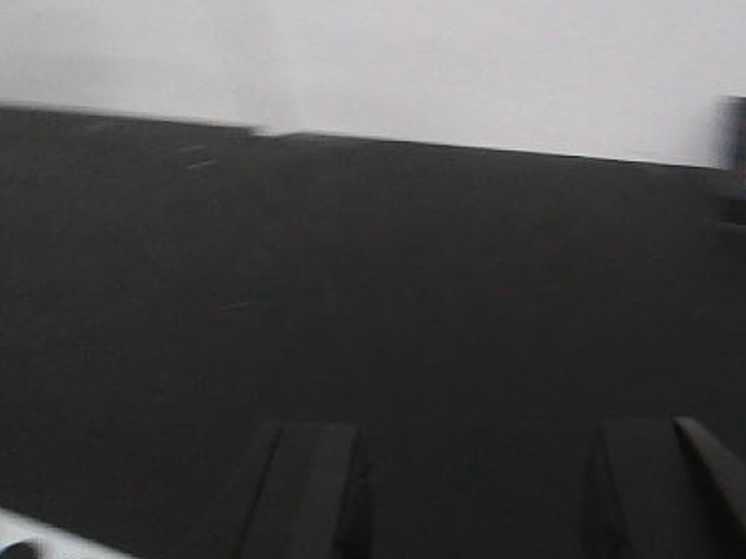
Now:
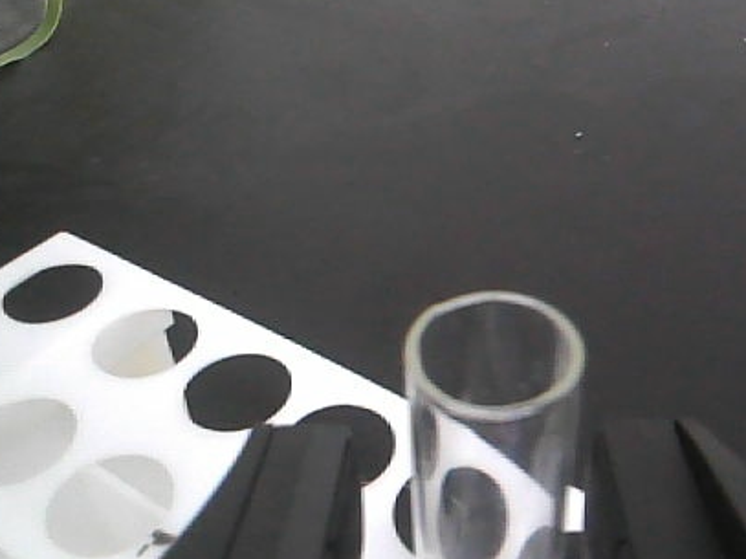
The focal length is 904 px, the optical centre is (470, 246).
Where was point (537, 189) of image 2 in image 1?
[196, 360]
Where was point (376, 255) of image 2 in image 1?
[71, 435]
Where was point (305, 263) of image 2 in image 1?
[18, 451]
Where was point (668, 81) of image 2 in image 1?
[307, 254]
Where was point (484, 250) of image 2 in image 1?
[150, 414]
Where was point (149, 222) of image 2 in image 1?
out of view
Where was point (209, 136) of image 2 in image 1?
out of view
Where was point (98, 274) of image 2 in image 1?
out of view
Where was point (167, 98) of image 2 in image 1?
out of view
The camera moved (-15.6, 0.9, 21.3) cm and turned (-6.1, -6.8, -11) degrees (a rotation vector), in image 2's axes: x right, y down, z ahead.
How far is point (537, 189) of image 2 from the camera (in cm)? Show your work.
Match in image 1: (196, 360)
Lens distortion: small
Corrected for the turn = (196, 360) rotated by (6.1, 6.8, 11) degrees = (303, 219)
Disparity in x = 303 - 537 = -234 px
Pixels from centre = 303 - 470 = -167 px
Depth = (focal length · move right - pixels from centre · move ahead) / disparity = (904 · (-15.6) - (-167) · 21.3) / (-234) = (-14102.4 - (-3557.1)) / (-234) = -10545.3 / (-234) = 45.1 cm
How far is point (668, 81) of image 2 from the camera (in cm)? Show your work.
Match in image 1: (307, 254)
Lens distortion: small
Corrected for the turn = (307, 254) rotated by (6.1, 6.8, 11) degrees = (425, 138)
Disparity in x = 425 - 668 = -243 px
Pixels from centre = 425 - 470 = -45 px
Depth = (focal length · move right - pixels from centre · move ahead) / disparity = (904 · (-15.6) - (-45) · 21.3) / (-243) = (-14102.4 - (-958.5)) / (-243) = -13143.9 / (-243) = 54.1 cm
